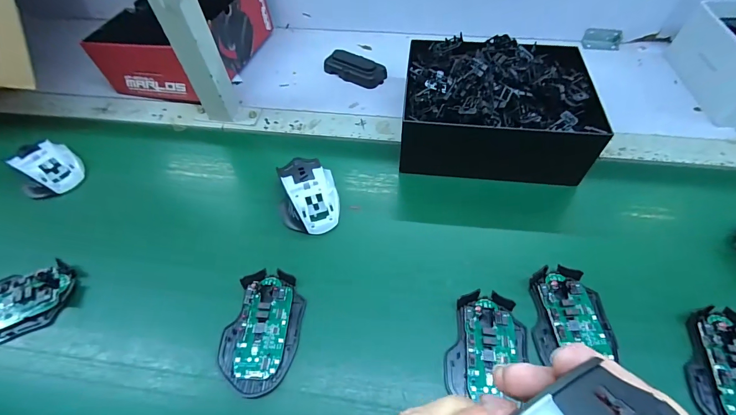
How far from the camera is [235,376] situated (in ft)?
1.061

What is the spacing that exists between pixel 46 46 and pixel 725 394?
3.634 ft

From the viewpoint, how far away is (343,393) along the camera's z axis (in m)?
0.321

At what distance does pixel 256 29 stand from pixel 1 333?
0.541 metres

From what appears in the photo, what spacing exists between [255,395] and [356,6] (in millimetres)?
654

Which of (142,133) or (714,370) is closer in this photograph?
(714,370)

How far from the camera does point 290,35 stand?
678mm

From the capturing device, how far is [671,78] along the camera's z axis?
57.5cm

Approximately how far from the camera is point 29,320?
1.192ft

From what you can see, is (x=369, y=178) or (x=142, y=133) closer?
(x=369, y=178)

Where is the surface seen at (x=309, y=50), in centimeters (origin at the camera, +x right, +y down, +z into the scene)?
(-10.7, -28.5, 64.3)

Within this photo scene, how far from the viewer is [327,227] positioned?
0.418 m

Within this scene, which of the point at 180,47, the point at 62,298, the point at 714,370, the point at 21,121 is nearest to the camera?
the point at 714,370

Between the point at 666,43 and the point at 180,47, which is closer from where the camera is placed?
the point at 180,47

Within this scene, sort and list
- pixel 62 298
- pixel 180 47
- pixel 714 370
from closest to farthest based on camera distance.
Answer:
1. pixel 714 370
2. pixel 62 298
3. pixel 180 47

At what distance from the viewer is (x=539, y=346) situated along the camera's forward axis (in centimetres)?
33.4

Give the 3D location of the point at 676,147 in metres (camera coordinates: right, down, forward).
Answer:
(0.424, -0.083, 0.484)

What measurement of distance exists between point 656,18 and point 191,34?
760mm

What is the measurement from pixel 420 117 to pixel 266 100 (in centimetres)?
26.4

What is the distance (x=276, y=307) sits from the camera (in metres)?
0.358

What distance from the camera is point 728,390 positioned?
303 millimetres

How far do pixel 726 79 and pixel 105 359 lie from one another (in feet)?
2.776

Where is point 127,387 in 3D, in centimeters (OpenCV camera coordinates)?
(-22.1, 16.5, 32.4)
